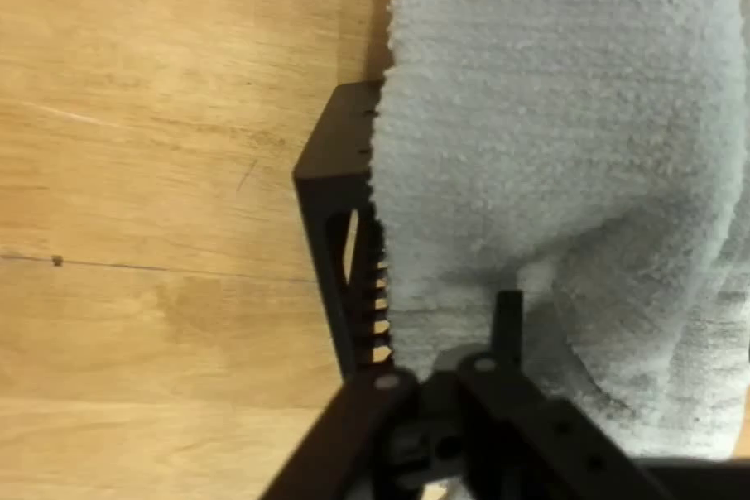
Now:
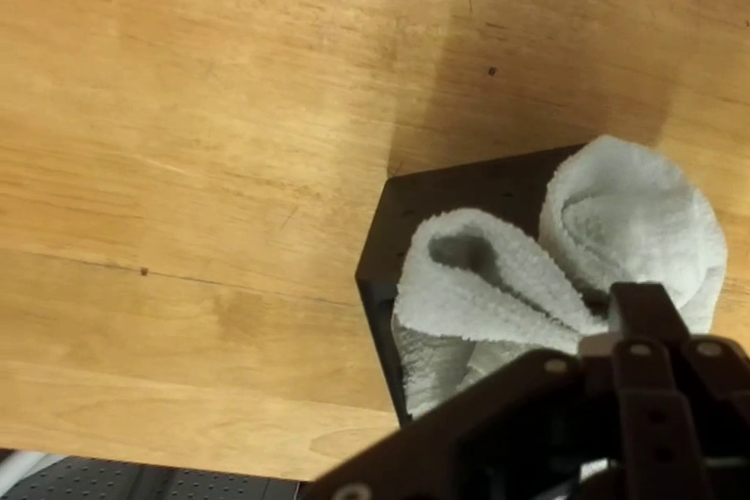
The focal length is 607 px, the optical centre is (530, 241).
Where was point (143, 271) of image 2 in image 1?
[56, 260]
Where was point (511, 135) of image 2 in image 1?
hidden
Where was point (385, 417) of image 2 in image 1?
hidden
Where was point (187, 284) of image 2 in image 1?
[119, 273]
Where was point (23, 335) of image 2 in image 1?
out of view
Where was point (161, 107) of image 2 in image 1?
[53, 30]
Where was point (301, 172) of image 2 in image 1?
[257, 112]
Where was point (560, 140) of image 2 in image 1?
hidden
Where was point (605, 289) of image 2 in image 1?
moved
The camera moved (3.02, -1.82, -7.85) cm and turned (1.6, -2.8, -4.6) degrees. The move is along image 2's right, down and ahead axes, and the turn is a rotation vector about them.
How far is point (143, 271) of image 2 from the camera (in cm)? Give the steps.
Same point in image 1: (56, 260)
Lens distortion: small
Without the rotation = (56, 260) rotated by (-1.6, 2.8, 4.6) degrees = (101, 240)
Shift in x = 101 - 143 = -42 px
Pixels from centre = 101 - 530 = -429 px
Depth = (focal length * move right - pixels from centre * move ahead) / shift = (607 * 3.02 - (-429) * (-7.85)) / (-42) = (1833.14 - 3367.65) / (-42) = -1534.51 / (-42) = 36.5 cm
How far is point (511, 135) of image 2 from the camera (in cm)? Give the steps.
Same point in image 1: hidden, so can't triangulate
Estimated depth ~ 36.0 cm
